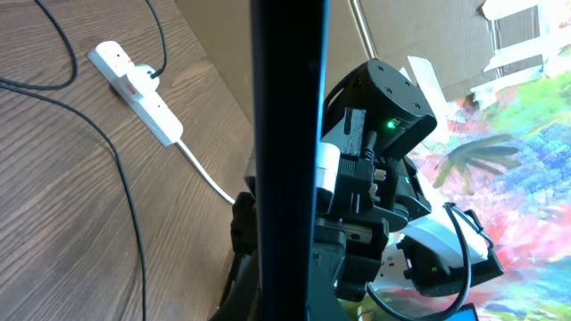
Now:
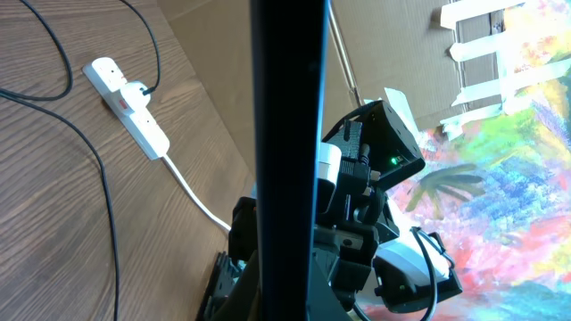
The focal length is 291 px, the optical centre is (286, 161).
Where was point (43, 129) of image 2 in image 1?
[51, 119]
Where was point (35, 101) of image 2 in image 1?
[40, 90]
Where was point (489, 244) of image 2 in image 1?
[525, 219]
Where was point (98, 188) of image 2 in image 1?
[112, 177]
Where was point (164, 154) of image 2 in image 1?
[178, 139]
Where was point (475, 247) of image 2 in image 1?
[510, 222]
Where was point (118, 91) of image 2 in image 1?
[124, 76]
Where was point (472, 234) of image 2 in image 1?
[506, 210]
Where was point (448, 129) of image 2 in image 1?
[479, 98]
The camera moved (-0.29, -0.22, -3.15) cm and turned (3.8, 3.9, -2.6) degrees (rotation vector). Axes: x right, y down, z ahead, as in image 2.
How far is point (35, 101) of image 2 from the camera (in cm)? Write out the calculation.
In image 1: (40, 90)
Lens distortion: small
With the camera's turn undone = (40, 90) rotated by (-3.8, -3.9, 2.6) degrees = (12, 94)
Disparity in x = 12 - 35 = -23 px
Pixels from centre = 12 - 286 = -274 px
Depth = (focal length * move right - pixels from centre * move ahead) / disparity = (291 * (-0.29) - (-274) * (-3.15)) / (-23) = (-84.39 - 863.1) / (-23) = -947.49 / (-23) = 41.2 cm
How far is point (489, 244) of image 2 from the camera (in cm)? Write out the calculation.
In image 1: (525, 219)
Lens distortion: small
With the camera's turn undone = (525, 219) rotated by (-3.8, -3.9, 2.6) degrees = (494, 246)
Disparity in x = 494 - 489 = 5 px, too small to triangulate
Depth ~ 118.2 cm
